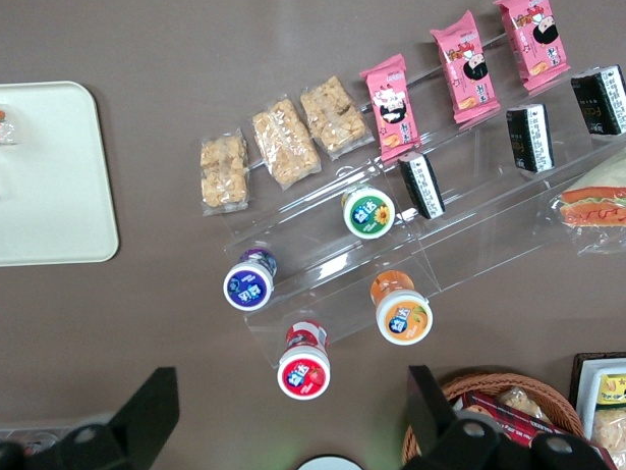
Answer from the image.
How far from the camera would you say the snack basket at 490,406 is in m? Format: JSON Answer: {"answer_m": 0.583}
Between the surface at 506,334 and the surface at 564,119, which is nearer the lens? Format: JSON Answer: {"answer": "surface at 564,119"}
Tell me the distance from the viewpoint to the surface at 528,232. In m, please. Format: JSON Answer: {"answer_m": 0.586}
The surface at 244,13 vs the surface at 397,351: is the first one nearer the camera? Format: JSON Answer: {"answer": true}
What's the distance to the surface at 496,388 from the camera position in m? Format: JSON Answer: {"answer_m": 0.620}
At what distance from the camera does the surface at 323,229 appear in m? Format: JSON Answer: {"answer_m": 0.596}
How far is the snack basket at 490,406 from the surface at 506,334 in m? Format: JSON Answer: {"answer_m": 0.118}
